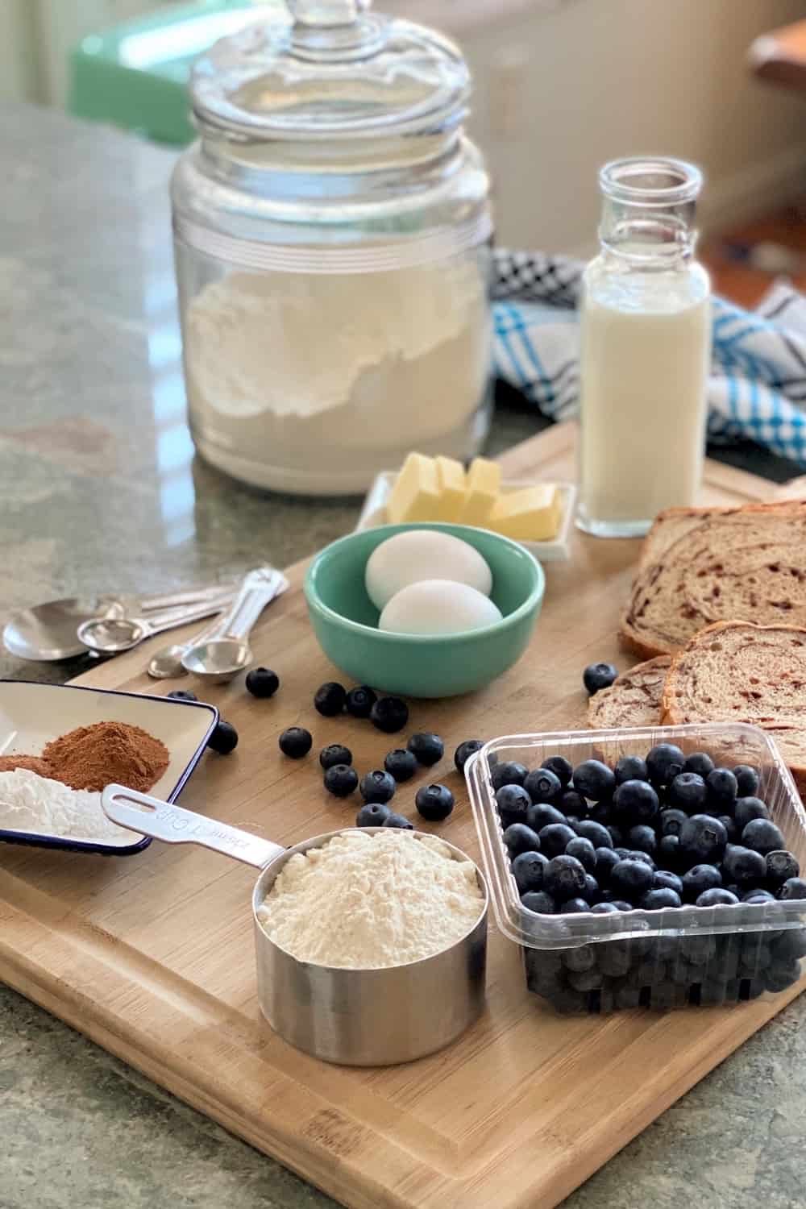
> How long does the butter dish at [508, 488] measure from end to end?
10.2cm
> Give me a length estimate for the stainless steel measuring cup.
15.6cm
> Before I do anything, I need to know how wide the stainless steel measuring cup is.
9.2cm
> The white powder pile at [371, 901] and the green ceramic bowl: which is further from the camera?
The green ceramic bowl
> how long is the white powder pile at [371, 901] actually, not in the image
8.2cm
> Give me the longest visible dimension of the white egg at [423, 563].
5.4cm
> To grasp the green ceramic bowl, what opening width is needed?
10.0cm
